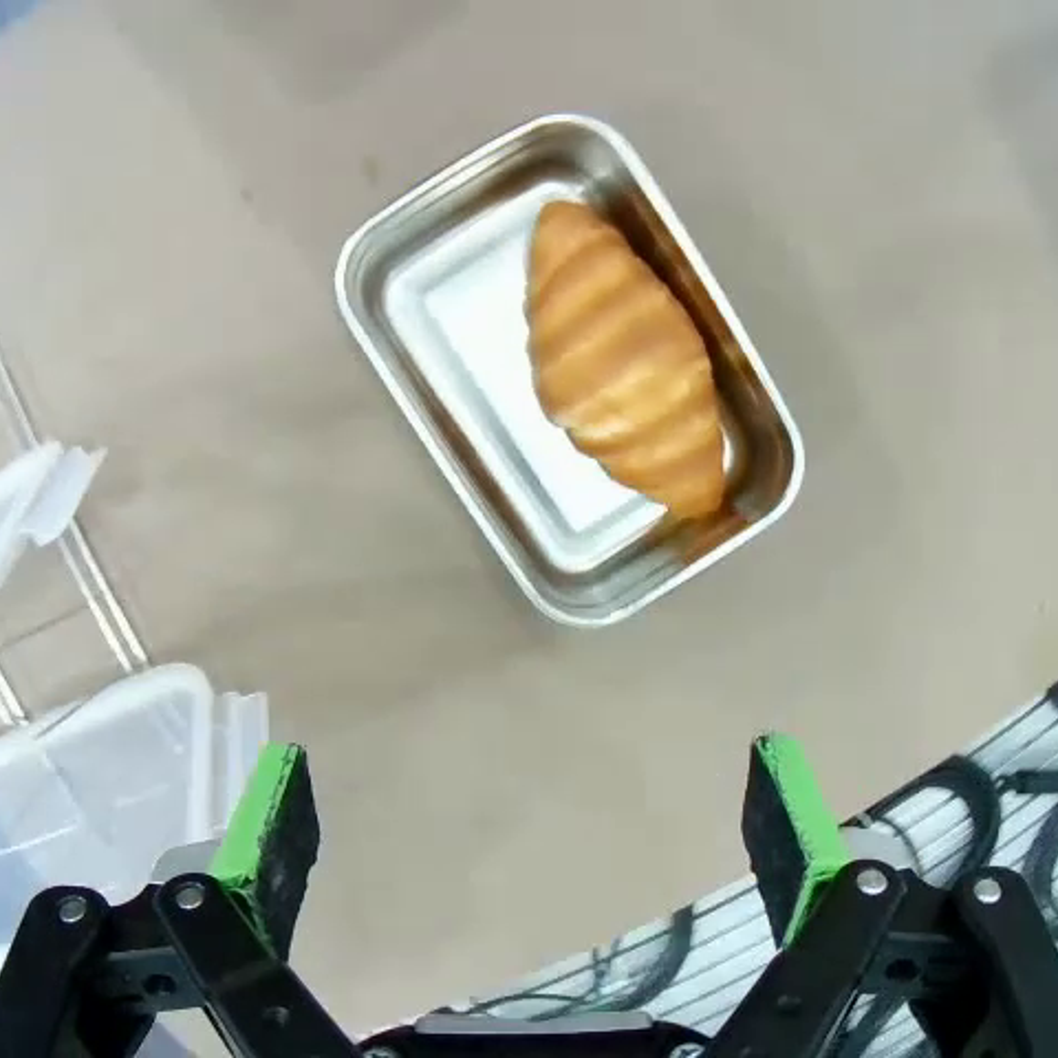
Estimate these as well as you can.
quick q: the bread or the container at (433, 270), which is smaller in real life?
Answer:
The bread.
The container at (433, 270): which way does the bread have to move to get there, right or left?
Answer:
Left.
